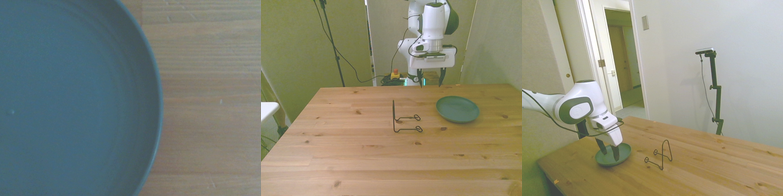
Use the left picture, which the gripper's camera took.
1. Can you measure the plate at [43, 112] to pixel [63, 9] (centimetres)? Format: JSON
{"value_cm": 7}
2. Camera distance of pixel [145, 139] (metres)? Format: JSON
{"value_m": 0.23}
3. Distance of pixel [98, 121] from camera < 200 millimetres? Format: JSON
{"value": false}
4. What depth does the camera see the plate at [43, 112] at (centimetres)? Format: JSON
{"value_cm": 24}
